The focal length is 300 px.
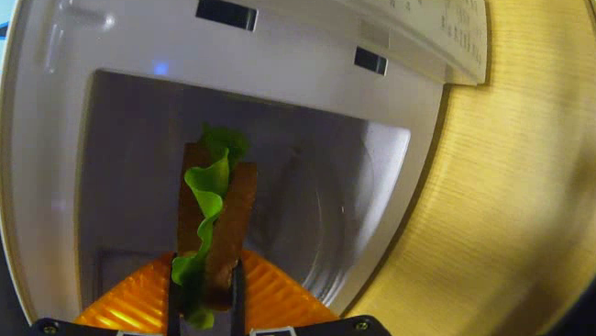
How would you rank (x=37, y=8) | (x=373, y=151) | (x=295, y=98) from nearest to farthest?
1. (x=37, y=8)
2. (x=295, y=98)
3. (x=373, y=151)

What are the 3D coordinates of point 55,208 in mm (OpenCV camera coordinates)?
(-82, 20, 76)

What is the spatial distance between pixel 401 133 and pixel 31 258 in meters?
0.200

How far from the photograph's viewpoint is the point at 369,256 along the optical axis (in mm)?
196

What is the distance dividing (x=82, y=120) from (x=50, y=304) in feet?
0.359

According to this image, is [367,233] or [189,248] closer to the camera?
[189,248]

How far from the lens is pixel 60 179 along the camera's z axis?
74 mm

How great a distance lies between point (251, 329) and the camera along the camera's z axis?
0.080m

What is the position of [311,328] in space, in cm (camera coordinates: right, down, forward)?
(0.9, 5.4, 7.6)

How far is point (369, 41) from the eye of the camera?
11.3 cm

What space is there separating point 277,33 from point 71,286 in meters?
0.150

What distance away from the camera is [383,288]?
8.63 inches

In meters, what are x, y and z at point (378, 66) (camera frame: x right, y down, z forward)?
(0.041, -0.051, 0.129)

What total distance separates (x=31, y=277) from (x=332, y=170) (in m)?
0.193

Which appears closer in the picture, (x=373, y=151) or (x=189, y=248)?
(x=189, y=248)

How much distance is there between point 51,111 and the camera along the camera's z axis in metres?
0.064

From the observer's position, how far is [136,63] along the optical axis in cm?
7.4

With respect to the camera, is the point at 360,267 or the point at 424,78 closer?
the point at 424,78

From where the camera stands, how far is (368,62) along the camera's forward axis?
4.91 inches

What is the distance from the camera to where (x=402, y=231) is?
0.214 metres

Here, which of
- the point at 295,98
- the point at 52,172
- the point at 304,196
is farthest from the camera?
the point at 304,196

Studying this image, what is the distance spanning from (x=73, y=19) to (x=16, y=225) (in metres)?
0.087

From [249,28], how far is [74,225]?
0.344 feet
